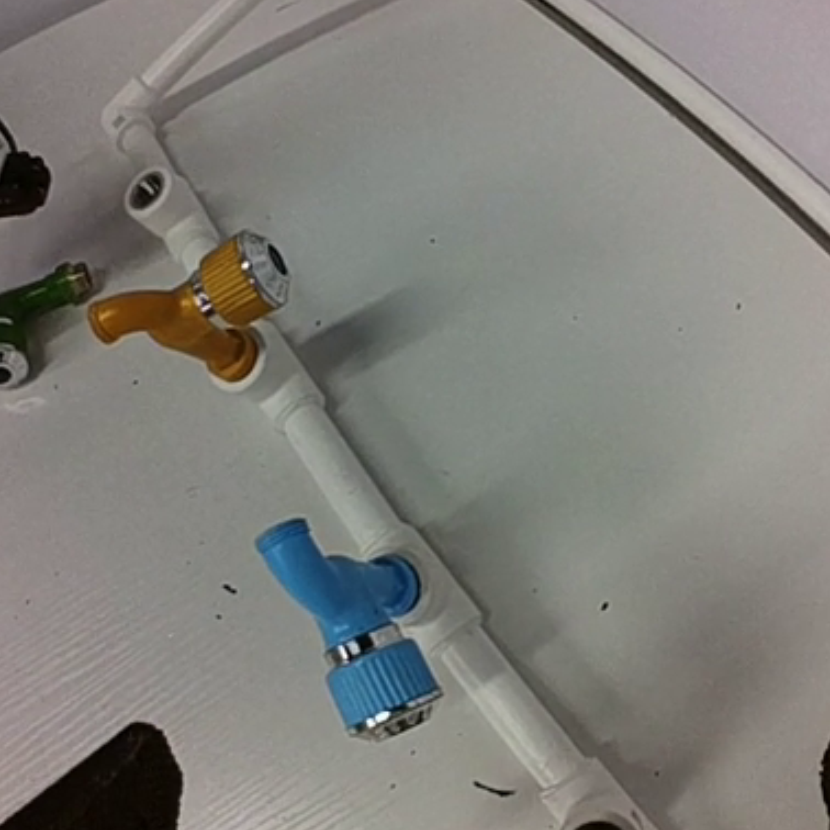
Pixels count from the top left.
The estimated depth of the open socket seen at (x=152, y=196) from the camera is 17.3 inches.
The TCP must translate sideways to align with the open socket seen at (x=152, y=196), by 8.9 inches left.
